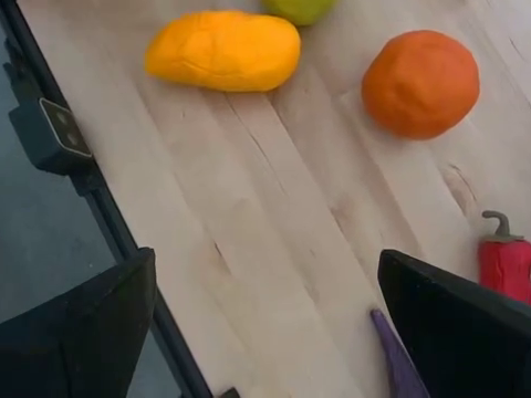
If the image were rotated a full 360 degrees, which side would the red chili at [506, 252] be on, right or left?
Right
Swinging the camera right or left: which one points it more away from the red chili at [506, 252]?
Left
